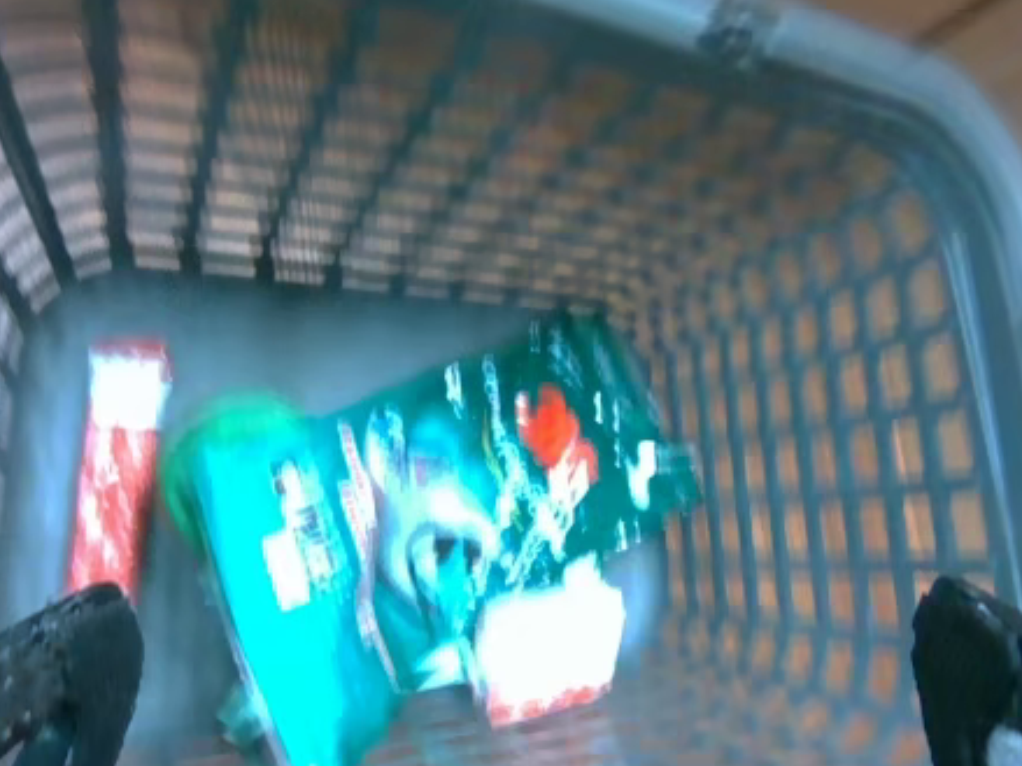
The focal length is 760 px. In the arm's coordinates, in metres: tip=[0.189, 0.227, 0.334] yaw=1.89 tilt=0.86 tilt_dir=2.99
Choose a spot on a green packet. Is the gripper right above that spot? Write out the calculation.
Green packet: at (459, 494)
Where the gripper would land: (248, 585)
Gap right in the image ≈ 0.110 m
Gap up in the image ≈ 0.045 m
Image right, in the arm's axes = (cos(yaw), sin(yaw)) = (cos(1.89), sin(1.89)) = (-0.314, 0.949)
Image up, in the arm's axes = (-sin(yaw), cos(yaw)) = (-0.949, -0.314)
Move = gap right × image right + gap up × image up = 0.110 × (-0.314, 0.949) + 0.045 × (-0.949, -0.314) = (-0.077, 0.090) m
Goal = tip + move = (0.189, 0.227) + (-0.077, 0.090) = (0.112, 0.317) m
Distance to move = √((-0.077)² + 0.090²) = 0.118 m
Lined up (within 0.02 m)? 0.118 ≥ 0.02, so no
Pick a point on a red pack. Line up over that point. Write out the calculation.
Red pack: at (122, 459)
Where the gripper would land: (248, 585)
Gap right in the image ≈ -0.050 m
Gap up in the image ≈ 0.053 m
Image right, in the arm's axes = (cos(yaw), sin(yaw)) = (cos(1.89), sin(1.89)) = (-0.314, 0.949)
Image up, in the arm's axes = (-sin(yaw), cos(yaw)) = (-0.949, -0.314)
Move = gap right × image right + gap up × image up = -0.050 × (-0.314, 0.949) + 0.053 × (-0.949, -0.314) = (-0.035, -0.064) m
Goal = tip + move = (0.189, 0.227) + (-0.035, -0.064) = (0.154, 0.163) m
Distance to move = √((-0.035)² + (-0.064)²) = 0.073 m
Lined up before the move (within 0.02 m)? 0.073 ≥ 0.02, so no
